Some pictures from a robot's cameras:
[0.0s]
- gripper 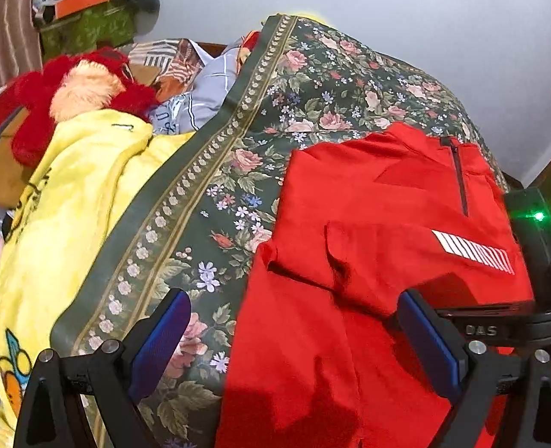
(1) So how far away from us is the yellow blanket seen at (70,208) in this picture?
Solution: 20.5 centimetres
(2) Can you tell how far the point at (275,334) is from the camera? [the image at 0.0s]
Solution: 19.7 centimetres
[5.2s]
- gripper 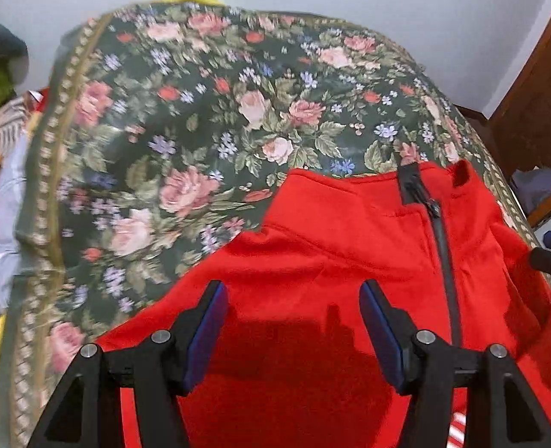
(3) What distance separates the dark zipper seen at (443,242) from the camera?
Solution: 16.6 centimetres
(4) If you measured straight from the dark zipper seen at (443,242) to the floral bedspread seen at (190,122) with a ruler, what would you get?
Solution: 26.4 centimetres
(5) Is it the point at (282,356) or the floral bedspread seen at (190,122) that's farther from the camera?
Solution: the floral bedspread seen at (190,122)
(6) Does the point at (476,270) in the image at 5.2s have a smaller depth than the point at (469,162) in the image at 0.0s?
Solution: yes
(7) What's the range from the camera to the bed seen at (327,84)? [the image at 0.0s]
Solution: 46.2 centimetres
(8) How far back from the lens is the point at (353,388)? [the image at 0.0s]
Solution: 17.7 centimetres
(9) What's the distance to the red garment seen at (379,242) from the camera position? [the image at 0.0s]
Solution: 26.2 centimetres
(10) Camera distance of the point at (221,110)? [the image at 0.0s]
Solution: 41.3 centimetres
